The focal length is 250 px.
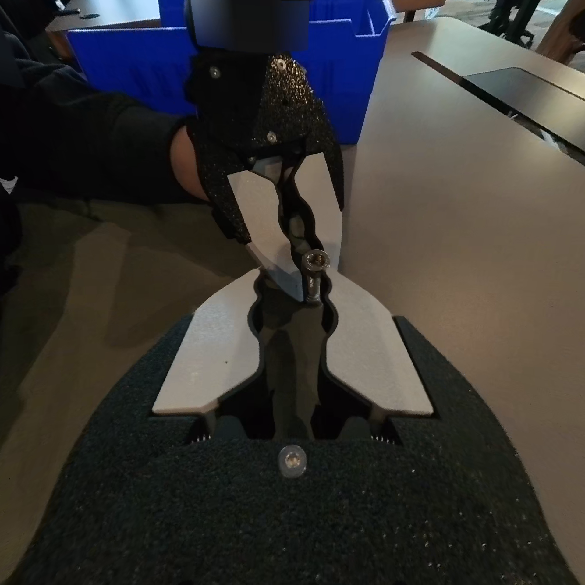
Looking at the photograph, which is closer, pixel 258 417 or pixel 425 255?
pixel 258 417

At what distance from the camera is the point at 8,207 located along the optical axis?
220 millimetres

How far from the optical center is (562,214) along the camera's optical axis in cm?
21.7

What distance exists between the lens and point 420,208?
229 mm

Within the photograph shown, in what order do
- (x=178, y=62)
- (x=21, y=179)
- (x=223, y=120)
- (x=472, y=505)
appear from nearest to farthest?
(x=472, y=505), (x=223, y=120), (x=178, y=62), (x=21, y=179)

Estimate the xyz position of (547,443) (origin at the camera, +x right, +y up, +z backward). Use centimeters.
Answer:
(13.7, -8.1, -13.2)

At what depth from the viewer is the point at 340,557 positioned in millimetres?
37

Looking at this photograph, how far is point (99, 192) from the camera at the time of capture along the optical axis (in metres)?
0.24

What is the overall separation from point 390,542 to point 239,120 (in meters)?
0.18

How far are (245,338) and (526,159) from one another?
35.3 centimetres

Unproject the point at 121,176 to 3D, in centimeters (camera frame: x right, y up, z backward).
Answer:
(-15.6, 10.6, -22.4)

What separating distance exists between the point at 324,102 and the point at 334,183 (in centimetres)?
14.2

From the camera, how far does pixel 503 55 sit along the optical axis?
0.40 m

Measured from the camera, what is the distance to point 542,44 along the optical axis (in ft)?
6.09

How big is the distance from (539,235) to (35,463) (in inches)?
15.17

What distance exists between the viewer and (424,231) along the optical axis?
214 mm

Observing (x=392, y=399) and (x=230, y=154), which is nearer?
(x=392, y=399)

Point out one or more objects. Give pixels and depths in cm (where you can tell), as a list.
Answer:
- blue plastic bin (348, 79): 22.8 cm
- dark recessed panel (522, 88): 33.9 cm
- threaded bolt (313, 280)
- table (443, 253): 20.1 cm
- dark sleeve (95, 142): 21.3 cm
